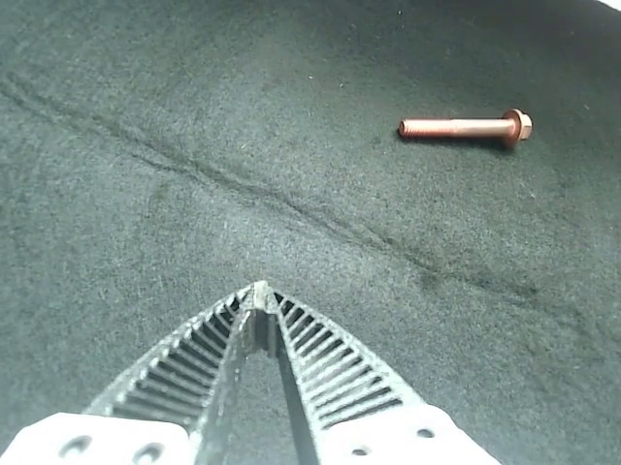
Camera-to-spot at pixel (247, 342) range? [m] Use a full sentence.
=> The distance between the lens and the spot at pixel (247, 342) is 0.116m.
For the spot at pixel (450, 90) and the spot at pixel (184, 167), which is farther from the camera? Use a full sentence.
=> Comparing the spot at pixel (450, 90) with the spot at pixel (184, 167), the object at greater depth is the spot at pixel (450, 90).
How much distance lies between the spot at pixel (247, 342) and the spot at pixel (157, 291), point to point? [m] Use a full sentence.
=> The distance of the spot at pixel (247, 342) from the spot at pixel (157, 291) is about 0.064m.
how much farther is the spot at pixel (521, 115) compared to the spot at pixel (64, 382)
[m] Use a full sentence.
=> The spot at pixel (521, 115) sits deeper in the scene than the spot at pixel (64, 382), by 0.085m.
